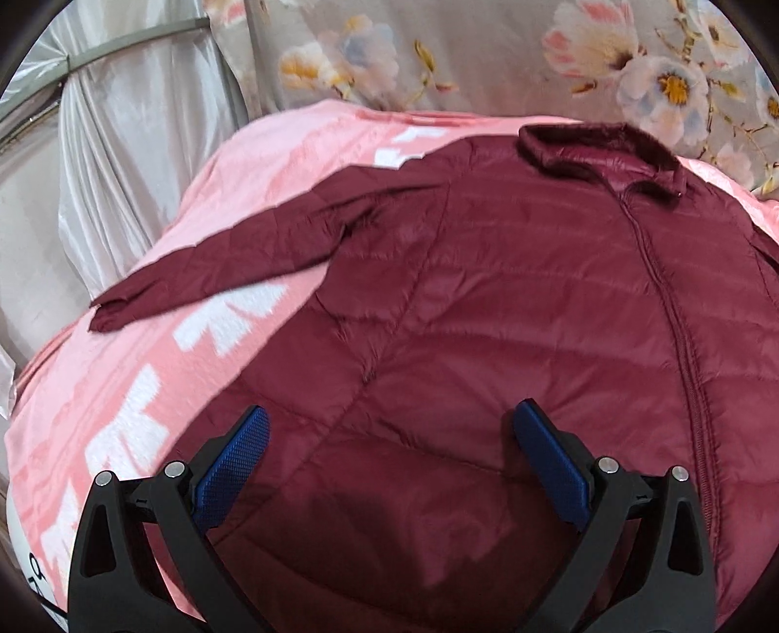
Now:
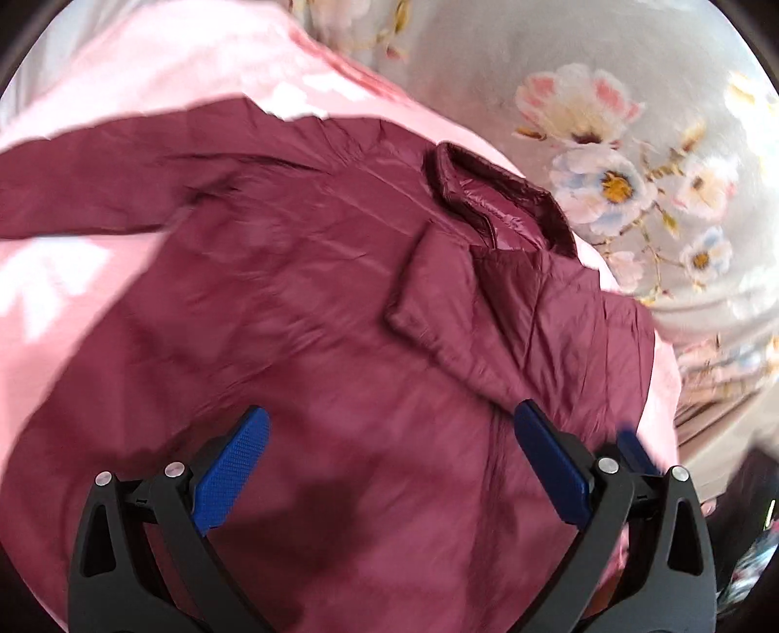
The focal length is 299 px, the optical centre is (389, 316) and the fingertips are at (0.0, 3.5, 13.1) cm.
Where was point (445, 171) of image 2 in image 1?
[536, 146]
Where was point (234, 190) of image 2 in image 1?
[377, 216]
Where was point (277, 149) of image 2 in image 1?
[399, 182]
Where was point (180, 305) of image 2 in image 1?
[360, 288]
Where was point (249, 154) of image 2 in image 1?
[379, 190]
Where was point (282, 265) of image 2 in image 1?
[434, 245]
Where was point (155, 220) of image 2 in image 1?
[322, 253]
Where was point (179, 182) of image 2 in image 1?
[332, 223]
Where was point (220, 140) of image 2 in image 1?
[349, 192]
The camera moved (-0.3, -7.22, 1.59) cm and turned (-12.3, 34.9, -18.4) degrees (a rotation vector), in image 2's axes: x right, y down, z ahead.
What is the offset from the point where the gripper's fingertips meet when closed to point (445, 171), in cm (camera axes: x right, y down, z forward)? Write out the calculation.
In image 1: (536, 146)
Lens distortion: noticeable, but triangulation still works here
With the camera's turn undone = (536, 146) rotated by (12.3, -34.9, 18.4) degrees = (406, 112)
Shift in y = 112 − 171 = -59 px
Pixels from centre = 112 − 316 = -204 px
Depth = (focal length × move down − pixels from centre × move ahead) / shift = (299 × (-7.22) − (-204) × 1.59) / (-59) = (-2158.78 − (-324.36)) / (-59) = -1834.42 / (-59) = 31.1 cm
Right of the camera ≈ 6.5 cm
Down from the camera ≈ -16.6 cm
Offset = (right, down, depth) − fingertips = (6.5, -16.6, 31.1) − (0.0, 3.5, 13.1) = (6.5, -20.1, 18.0) cm
If I closed now, would that point be between the fingertips? no
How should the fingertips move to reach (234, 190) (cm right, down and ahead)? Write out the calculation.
In image 1: (377, 216)
Lens distortion: too large to triangulate
Depth by eye ≈ 17.6 cm
Right of the camera ≈ -10.8 cm
Down from the camera ≈ -8.8 cm
Offset = (right, down, depth) − fingertips = (-10.8, -8.8, 17.6) − (0.0, 3.5, 13.1) = (-10.8, -12.3, 4.5) cm
If I closed now, would that point be between the fingertips? no
